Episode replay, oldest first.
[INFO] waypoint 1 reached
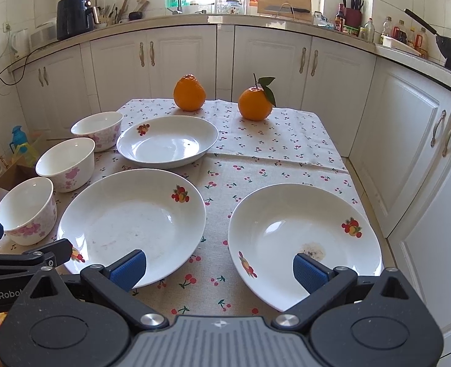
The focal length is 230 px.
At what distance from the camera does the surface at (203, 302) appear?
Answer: 19.7 cm
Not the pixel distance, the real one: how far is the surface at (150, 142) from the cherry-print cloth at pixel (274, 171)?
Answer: 23.8 cm
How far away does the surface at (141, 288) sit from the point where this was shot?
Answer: 20.2 cm
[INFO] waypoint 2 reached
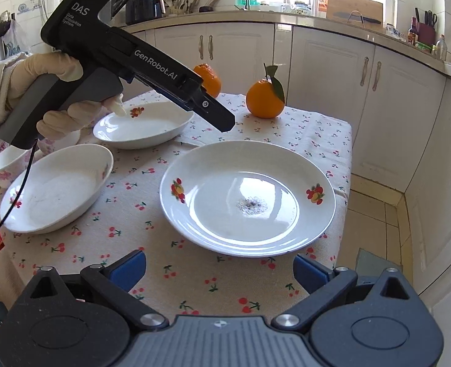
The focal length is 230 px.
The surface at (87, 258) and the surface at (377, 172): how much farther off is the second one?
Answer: 81.3 cm
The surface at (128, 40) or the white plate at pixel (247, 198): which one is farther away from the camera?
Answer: the white plate at pixel (247, 198)
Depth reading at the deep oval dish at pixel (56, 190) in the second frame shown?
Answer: 25.8 cm
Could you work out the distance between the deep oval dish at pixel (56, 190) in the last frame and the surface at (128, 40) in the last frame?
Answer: 24.8 cm
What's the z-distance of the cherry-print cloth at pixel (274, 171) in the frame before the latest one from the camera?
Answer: 37.4 cm
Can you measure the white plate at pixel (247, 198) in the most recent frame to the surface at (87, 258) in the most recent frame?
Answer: 17.9 cm
